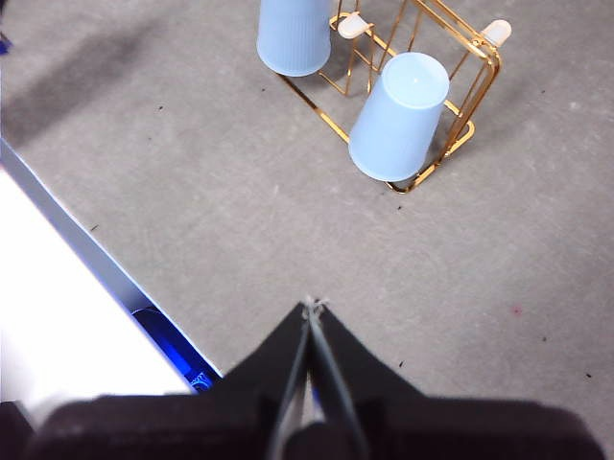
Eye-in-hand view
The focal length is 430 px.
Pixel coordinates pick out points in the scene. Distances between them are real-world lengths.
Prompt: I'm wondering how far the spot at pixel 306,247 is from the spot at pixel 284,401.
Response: 37.9 centimetres.

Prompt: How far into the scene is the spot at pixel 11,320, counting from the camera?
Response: 43.1 centimetres.

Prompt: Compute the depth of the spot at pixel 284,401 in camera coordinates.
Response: 8.2 centimetres.

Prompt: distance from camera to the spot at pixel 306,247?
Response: 46.1 centimetres.

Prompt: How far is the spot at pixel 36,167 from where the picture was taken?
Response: 47.5 centimetres.

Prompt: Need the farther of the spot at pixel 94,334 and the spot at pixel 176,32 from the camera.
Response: The spot at pixel 176,32.

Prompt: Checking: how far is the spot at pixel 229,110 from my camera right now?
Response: 50.7 centimetres.

